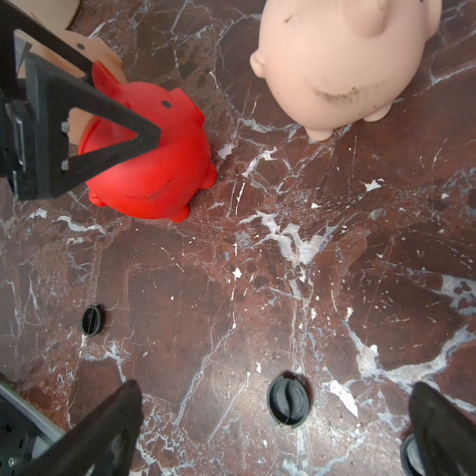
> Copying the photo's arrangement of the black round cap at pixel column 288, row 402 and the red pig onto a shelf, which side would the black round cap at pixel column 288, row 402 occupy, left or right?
right
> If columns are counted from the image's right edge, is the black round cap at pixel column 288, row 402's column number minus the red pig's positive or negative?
negative
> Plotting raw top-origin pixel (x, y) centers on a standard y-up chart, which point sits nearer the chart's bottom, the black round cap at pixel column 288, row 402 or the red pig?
the red pig
